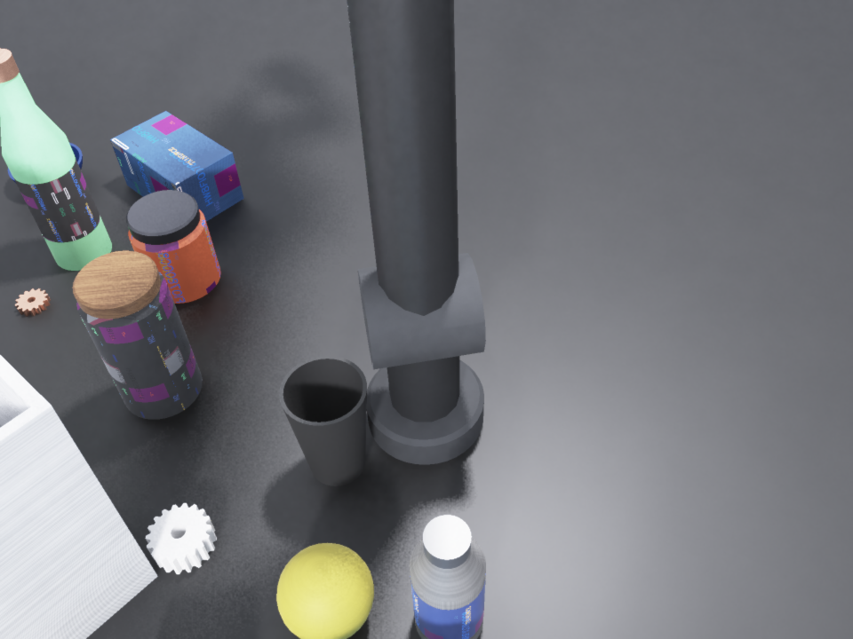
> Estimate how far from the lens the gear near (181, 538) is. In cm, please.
The estimated depth of the gear near (181, 538) from the camera is 62.3 cm.
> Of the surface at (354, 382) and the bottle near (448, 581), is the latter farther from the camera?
No.
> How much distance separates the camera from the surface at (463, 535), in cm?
The z-distance from the camera to the surface at (463, 535) is 50.3 cm.
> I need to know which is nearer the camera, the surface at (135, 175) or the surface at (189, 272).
When the surface at (135, 175) and the surface at (189, 272) are compared by distance to the camera, the closer is the surface at (189, 272).
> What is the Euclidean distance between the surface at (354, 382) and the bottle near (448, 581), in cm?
The straight-line distance between the surface at (354, 382) and the bottle near (448, 581) is 18.8 cm.
